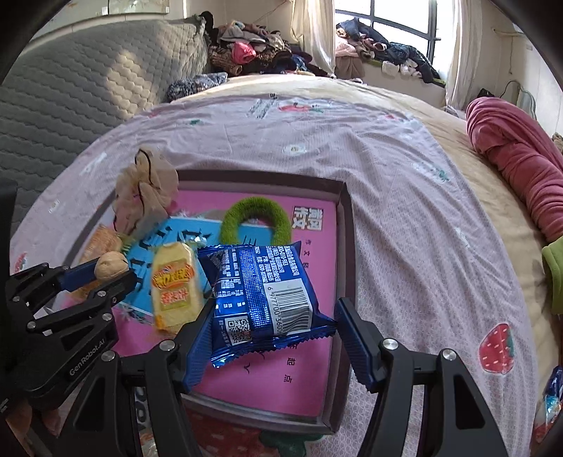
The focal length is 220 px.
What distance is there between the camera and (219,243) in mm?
203

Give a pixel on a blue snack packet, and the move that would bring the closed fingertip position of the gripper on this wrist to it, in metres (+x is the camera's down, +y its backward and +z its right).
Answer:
[260, 288], offset (-0.015, 0.022, -0.011)

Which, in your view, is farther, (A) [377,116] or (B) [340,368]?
(A) [377,116]

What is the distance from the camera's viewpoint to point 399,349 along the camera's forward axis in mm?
66

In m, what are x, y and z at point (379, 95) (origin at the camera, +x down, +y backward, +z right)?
(-0.713, -0.759, 0.475)

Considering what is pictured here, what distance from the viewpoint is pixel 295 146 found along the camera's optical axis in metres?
0.309

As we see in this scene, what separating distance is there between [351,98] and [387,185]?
2.023ft

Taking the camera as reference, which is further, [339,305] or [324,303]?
[324,303]

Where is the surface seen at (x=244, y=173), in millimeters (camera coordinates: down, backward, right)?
(-83, -236, -40)

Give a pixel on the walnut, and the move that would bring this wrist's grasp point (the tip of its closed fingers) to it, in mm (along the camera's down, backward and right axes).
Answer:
(111, 265), offset (-19, -14, -145)

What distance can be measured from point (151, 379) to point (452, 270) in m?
0.256

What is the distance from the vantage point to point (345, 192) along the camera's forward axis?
0.693 feet

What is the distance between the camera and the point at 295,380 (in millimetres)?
128

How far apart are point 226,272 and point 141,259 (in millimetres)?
141

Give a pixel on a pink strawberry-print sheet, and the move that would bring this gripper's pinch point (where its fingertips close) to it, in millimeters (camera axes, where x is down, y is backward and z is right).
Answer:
(405,183), offset (-125, -130, 176)

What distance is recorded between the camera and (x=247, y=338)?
0.099 metres

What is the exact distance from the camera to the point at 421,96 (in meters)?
1.626

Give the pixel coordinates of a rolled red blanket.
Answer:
(510, 155)

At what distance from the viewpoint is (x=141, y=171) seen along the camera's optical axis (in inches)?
7.63

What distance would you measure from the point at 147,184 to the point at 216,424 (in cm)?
23.1

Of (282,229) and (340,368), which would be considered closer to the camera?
(340,368)
